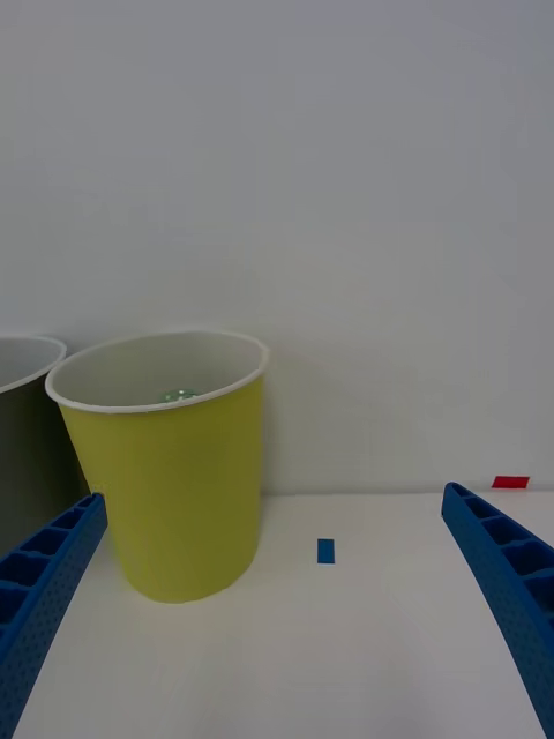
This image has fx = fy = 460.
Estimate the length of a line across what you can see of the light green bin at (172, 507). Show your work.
Actual size ≈ 27.9 cm
Edge pixels: (142, 336), (242, 572)
Apparent size = sqrt((242 - 142)^2 + (572 - 336)^2) = 256 px
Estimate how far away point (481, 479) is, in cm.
58.8
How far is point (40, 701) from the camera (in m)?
0.36
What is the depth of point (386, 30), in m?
0.41
